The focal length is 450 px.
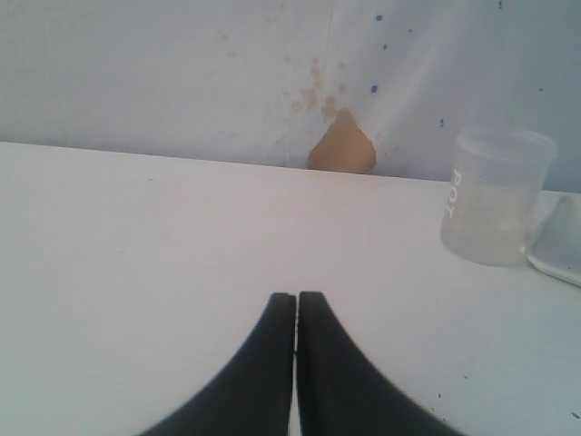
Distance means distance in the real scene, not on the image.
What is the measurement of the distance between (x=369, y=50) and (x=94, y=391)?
1.821 ft

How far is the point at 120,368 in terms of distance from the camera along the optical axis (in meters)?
0.356

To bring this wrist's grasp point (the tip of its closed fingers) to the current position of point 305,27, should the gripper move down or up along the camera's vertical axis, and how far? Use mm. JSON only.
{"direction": "up", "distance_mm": 280}

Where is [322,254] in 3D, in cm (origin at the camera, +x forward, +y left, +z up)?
(52.2, -3.9, -6.6)

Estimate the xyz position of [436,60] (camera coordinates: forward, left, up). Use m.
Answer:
(0.665, -0.217, 0.204)

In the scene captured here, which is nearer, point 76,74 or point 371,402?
point 371,402

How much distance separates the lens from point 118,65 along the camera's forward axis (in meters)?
0.699

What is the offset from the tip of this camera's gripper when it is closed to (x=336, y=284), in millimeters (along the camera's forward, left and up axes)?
(352, -48, -59)

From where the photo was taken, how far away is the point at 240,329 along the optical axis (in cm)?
40.3

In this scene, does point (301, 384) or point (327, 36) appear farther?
point (327, 36)

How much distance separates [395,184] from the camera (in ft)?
2.351

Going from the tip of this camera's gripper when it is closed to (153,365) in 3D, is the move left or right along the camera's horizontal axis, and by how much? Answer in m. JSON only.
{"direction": "left", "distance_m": 0.110}

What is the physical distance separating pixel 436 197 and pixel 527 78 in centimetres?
21.9

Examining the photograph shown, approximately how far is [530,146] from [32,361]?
0.509 meters

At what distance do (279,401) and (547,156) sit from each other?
48.3 cm

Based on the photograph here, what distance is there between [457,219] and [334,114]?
276 mm

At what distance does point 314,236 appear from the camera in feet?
1.824

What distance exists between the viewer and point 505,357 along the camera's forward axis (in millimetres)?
392

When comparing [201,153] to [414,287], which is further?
[201,153]

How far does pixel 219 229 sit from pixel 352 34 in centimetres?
34.5

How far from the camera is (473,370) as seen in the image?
37.7 centimetres

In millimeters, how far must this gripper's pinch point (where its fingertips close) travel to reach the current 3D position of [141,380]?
277

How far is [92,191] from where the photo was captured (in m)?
0.626

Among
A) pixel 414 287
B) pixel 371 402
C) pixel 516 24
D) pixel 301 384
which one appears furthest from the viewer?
pixel 516 24

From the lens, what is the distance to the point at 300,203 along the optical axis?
635 mm

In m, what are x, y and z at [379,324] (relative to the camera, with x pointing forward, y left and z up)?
(0.419, -0.085, -0.118)

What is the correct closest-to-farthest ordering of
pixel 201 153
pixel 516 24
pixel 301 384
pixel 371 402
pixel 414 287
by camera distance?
pixel 371 402
pixel 301 384
pixel 414 287
pixel 516 24
pixel 201 153
